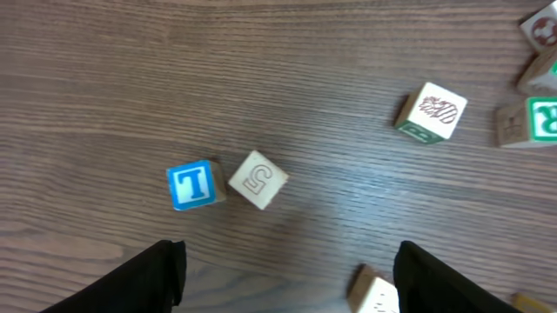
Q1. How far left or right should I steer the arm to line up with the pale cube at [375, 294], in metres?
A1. 0.065 m right

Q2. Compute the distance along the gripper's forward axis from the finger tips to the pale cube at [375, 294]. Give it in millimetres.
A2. approx. 58 mm

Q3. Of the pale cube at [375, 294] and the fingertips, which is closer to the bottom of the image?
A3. the pale cube at [375, 294]

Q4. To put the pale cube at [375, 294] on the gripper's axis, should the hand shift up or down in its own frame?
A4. down

